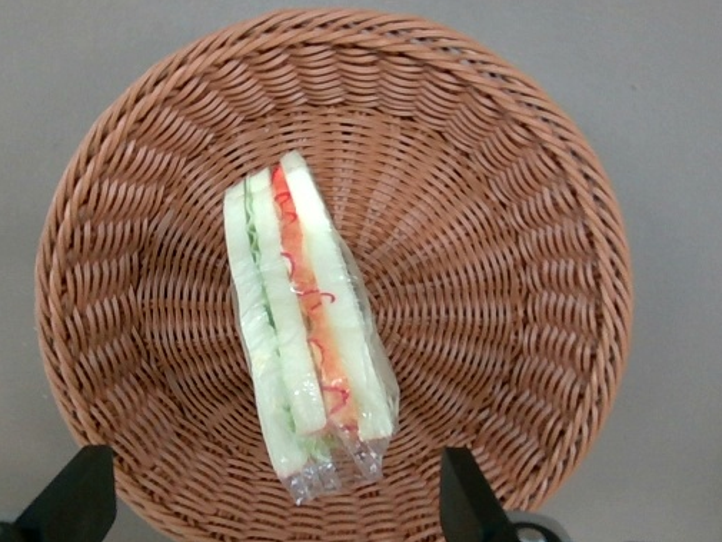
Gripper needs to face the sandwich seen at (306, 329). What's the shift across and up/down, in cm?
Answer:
0.6 cm right; 2.1 cm up
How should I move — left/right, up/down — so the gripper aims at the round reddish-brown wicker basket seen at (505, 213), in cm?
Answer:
11.3 cm right; 6.3 cm up
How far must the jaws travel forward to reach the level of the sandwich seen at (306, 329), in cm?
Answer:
6.5 cm
